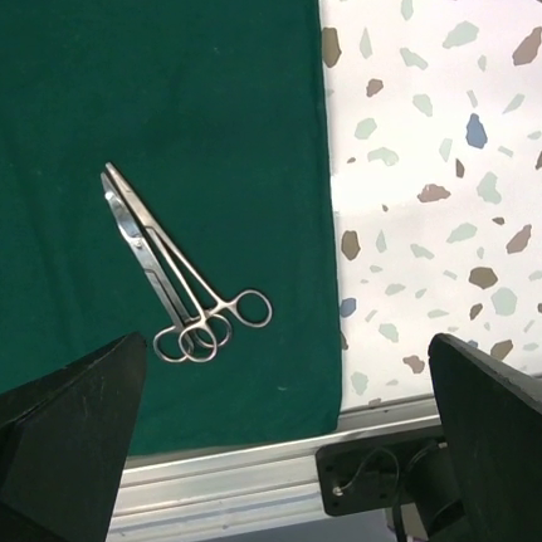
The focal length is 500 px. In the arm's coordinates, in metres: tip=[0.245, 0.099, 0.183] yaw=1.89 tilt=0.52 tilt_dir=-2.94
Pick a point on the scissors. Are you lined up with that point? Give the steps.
Scissors: at (201, 330)
Going straight down, the gripper lands at: (271, 217)
Gap right in the picture ≈ -0.049 m
Gap up in the picture ≈ -0.078 m
Picture right, in the arm's axes = (cos(yaw), sin(yaw)) = (cos(1.89), sin(1.89)) = (-0.314, 0.949)
Picture up, in the arm's axes = (-sin(yaw), cos(yaw)) = (-0.949, -0.314)
Move = gap right × picture right + gap up × picture up = -0.049 × (-0.314, 0.949) + (-0.078) × (-0.949, -0.314) = (0.089, -0.022) m
Goal = tip + move = (0.245, 0.099) + (0.089, -0.022) = (0.334, 0.077) m
Distance to move = √(0.089² + (-0.022)²) = 0.092 m
Lined up (within 0.02 m)? 0.092 ≥ 0.02, so no
